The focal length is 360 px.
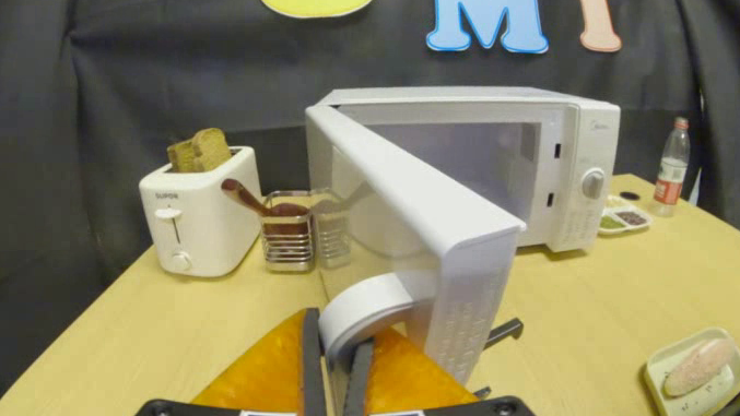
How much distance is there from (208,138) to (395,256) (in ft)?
1.57

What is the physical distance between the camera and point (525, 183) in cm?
52.2

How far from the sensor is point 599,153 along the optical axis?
1.414ft

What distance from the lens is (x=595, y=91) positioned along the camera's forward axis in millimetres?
857

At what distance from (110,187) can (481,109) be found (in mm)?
879

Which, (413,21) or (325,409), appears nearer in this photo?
(325,409)

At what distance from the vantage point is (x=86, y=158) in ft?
2.19

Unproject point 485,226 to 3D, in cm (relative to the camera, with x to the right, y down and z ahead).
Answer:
(3.7, 0.7, 10.7)

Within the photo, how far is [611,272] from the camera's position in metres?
0.46

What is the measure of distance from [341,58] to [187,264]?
2.032 ft

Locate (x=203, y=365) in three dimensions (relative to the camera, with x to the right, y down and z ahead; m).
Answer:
(-0.178, 0.210, 0.326)

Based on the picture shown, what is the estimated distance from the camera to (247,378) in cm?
9.4

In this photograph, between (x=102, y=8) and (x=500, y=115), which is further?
(x=102, y=8)

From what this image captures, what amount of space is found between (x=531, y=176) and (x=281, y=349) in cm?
48.7

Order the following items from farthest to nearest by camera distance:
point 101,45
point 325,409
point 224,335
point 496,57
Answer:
point 496,57 → point 101,45 → point 224,335 → point 325,409

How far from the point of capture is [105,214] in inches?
29.63

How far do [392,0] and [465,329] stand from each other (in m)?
0.86

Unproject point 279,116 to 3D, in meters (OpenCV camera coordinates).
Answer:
(-0.216, -0.247, 0.784)

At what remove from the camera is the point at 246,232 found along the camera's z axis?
553 mm

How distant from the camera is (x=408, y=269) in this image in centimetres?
12.7

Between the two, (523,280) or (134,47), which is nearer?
(523,280)

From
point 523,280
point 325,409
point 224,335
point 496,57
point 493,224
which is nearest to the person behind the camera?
point 325,409

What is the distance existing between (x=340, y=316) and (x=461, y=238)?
59mm
